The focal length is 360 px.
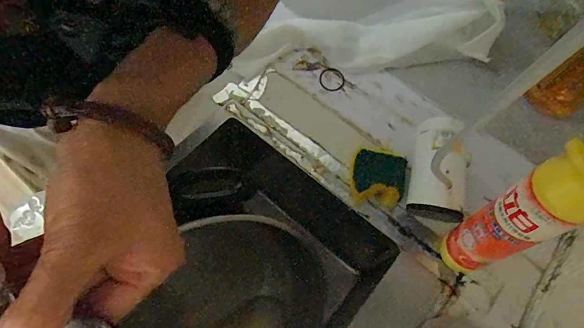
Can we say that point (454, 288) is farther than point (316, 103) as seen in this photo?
No

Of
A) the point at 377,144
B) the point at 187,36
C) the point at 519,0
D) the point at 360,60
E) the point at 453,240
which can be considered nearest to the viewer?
the point at 187,36

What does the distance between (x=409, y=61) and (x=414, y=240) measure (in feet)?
0.978

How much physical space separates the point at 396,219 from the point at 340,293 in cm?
13.5

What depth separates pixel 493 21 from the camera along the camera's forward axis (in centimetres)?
51.6

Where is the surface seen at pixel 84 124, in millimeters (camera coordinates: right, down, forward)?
(-100, -19, 174)

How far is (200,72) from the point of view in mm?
232

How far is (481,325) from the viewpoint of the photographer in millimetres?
416

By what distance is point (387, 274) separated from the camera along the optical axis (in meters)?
0.472

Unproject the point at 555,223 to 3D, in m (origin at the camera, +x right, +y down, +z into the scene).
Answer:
(0.206, 0.047, 0.282)

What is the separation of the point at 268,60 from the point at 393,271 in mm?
369

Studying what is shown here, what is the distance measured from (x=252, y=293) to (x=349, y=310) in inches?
5.81

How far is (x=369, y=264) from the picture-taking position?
48.7cm

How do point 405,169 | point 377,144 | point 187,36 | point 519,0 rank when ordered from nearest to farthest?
1. point 187,36
2. point 405,169
3. point 377,144
4. point 519,0

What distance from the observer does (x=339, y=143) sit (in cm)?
51.7

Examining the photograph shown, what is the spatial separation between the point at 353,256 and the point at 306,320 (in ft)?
0.387

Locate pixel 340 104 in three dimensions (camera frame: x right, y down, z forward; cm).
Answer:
(7.6, -9.3, 55.8)

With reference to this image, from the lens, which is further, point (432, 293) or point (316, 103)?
point (316, 103)

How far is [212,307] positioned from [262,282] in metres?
0.083

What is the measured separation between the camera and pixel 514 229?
1.060ft

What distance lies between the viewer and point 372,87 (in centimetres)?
57.0

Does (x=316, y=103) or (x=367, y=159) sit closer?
(x=367, y=159)

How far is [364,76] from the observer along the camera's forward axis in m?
0.577
